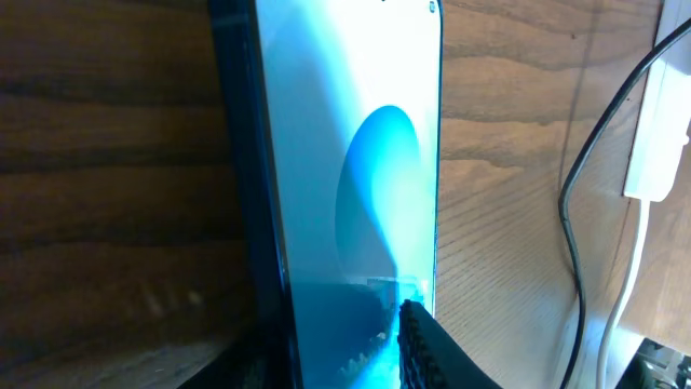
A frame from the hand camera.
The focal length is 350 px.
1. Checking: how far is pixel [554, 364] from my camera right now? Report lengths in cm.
Approximately 30.3 centimeters.
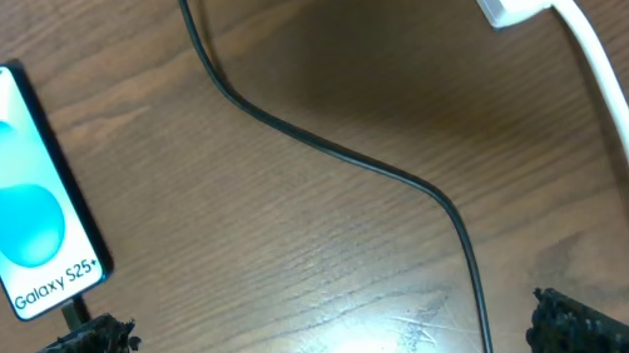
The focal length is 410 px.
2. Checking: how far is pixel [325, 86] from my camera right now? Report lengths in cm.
Approximately 24.1 centimeters.
